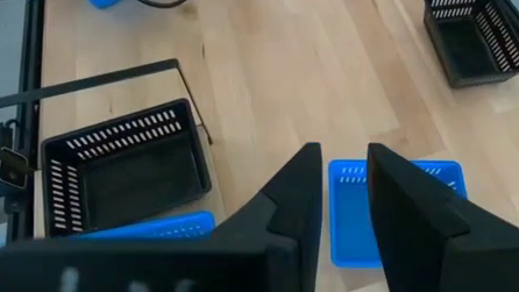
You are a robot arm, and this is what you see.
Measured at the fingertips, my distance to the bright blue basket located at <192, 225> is 11.1 inches.
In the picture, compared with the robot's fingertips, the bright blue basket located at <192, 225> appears lower.
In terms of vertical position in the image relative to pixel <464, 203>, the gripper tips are further up.
